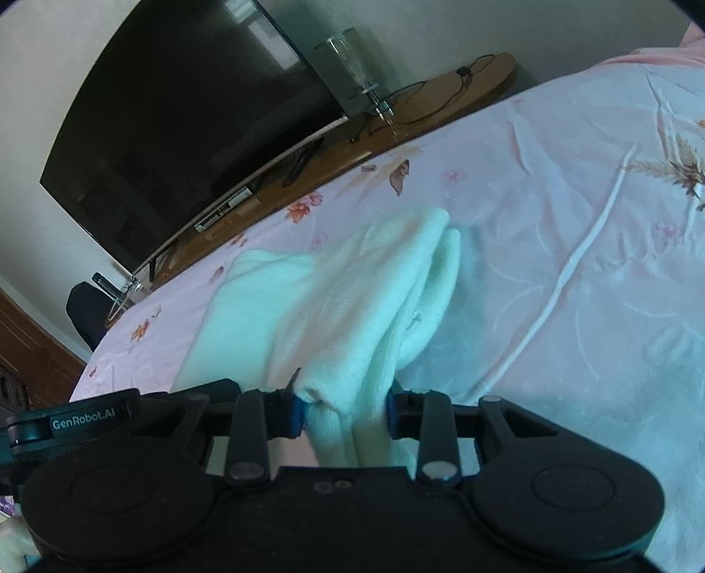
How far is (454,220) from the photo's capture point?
244 mm

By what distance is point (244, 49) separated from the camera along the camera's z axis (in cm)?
62.7

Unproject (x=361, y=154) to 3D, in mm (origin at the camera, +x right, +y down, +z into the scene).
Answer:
(34, -330, 696)

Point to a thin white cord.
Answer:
[569, 273]

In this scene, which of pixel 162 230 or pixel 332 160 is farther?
pixel 162 230

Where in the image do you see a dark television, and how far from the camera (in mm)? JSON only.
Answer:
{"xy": [185, 124], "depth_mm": 791}

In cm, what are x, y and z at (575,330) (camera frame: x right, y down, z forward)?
(11.7, 1.6, 13.7)

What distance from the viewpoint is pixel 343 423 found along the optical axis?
123 millimetres

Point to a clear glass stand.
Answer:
[353,66]

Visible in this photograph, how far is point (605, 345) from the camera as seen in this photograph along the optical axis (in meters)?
0.122

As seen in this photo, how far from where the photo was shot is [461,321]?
0.183 m

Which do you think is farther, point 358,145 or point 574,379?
point 358,145

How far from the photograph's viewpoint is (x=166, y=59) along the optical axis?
0.628 metres

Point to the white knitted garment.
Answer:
[353,309]

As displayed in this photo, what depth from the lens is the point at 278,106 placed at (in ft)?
2.472

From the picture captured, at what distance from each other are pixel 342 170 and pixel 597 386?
26.98 inches

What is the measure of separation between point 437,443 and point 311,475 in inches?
1.17

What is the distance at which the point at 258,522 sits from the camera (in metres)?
0.043

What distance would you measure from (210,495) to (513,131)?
1.203 ft

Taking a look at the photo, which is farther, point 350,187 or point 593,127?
point 350,187

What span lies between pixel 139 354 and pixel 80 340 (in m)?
3.007
